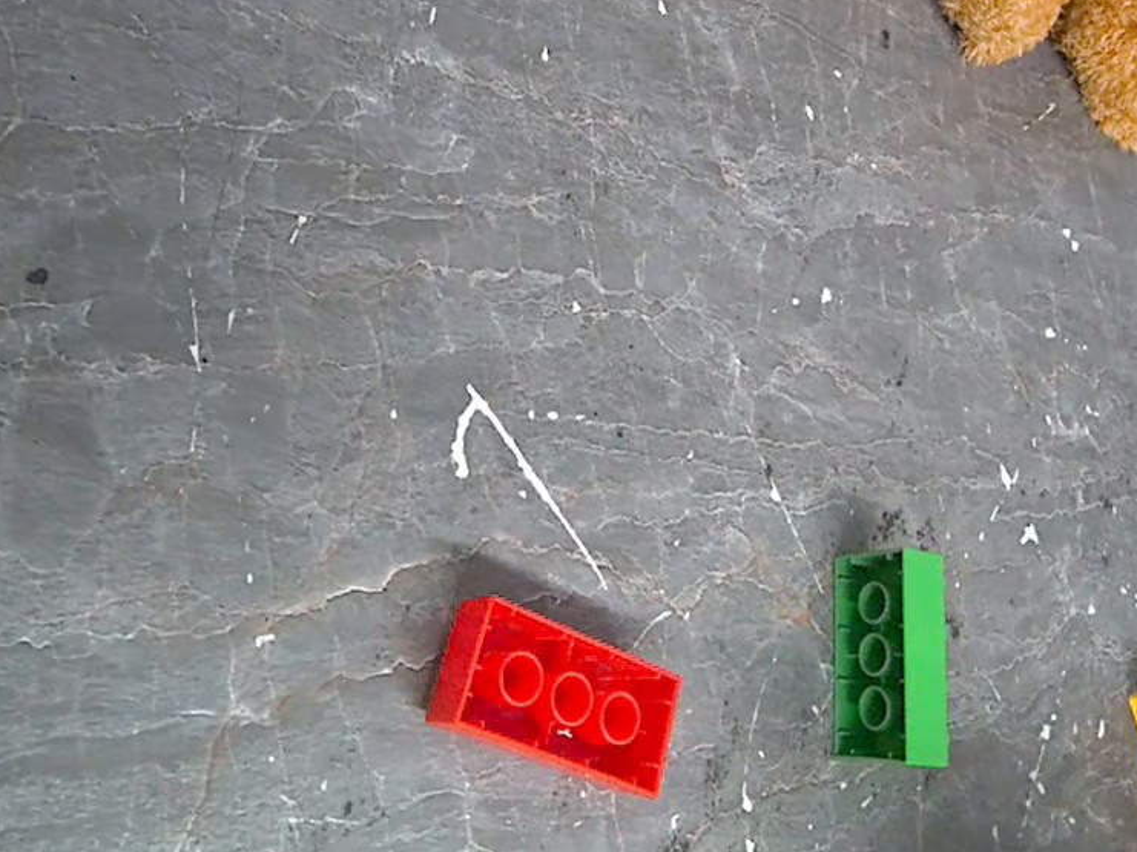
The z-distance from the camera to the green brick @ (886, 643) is 0.336m.
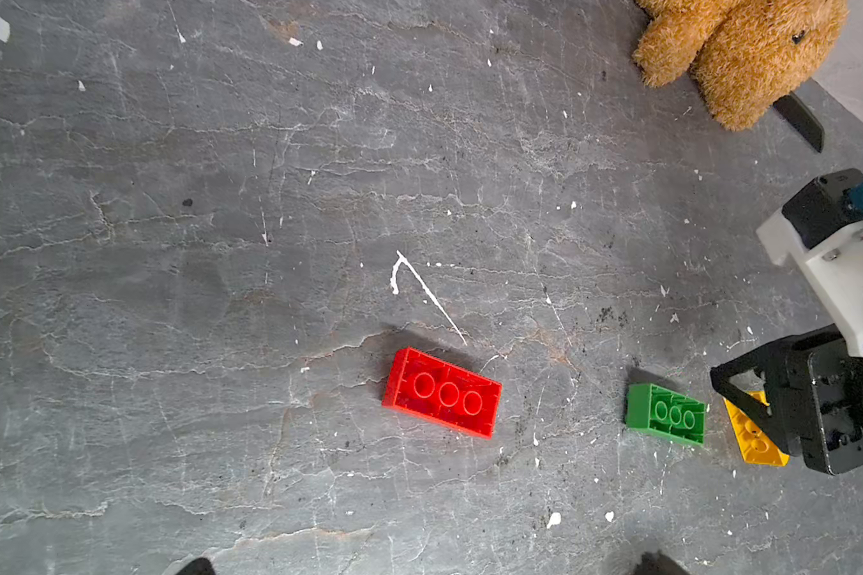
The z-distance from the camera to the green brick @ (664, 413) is 0.313m.
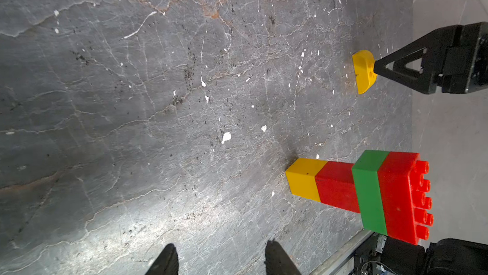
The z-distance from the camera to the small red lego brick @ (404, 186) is 0.149m.
